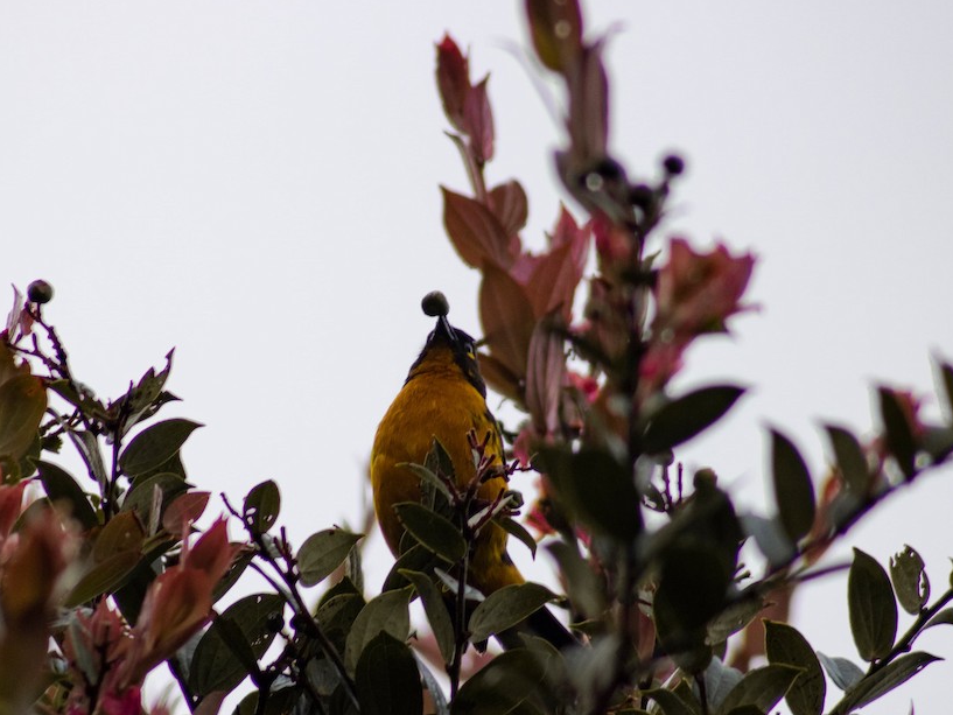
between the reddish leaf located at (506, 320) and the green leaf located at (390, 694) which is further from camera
The green leaf
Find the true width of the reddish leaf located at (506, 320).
0.7 inches
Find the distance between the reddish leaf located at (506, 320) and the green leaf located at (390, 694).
9.5 inches
